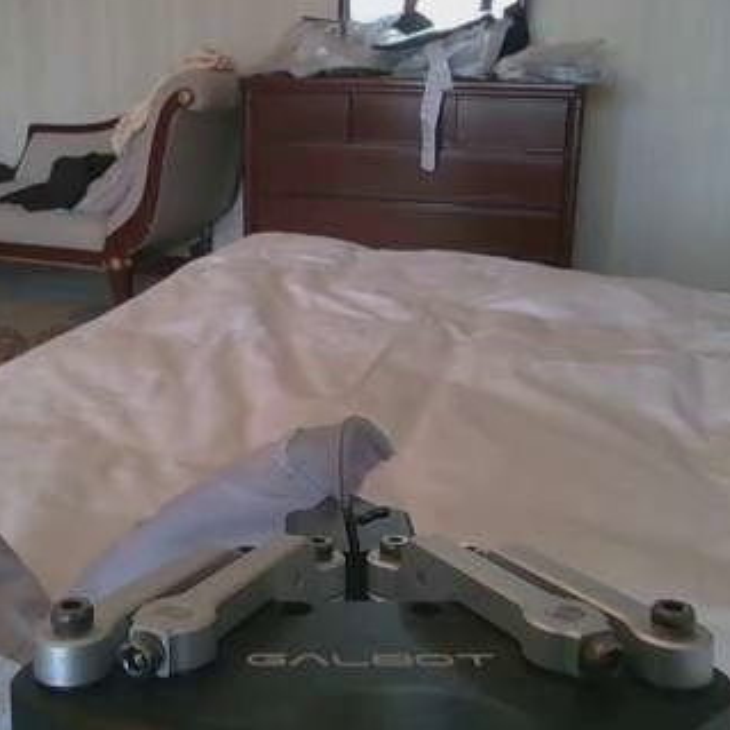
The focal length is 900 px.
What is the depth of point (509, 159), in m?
2.937
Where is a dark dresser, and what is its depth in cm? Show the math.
Location: (335, 172)
Edge pixels: (247, 150), (575, 176)
Span in the image = √((575 − 247)² + (176 − 150)²) = 329 px
Actual span ≈ 113.7 cm
Distance from the camera = focal length × actual span / span in the image = 900 × 113.7 / 329 = 311.0 cm
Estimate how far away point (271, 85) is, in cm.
313.7
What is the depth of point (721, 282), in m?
3.278
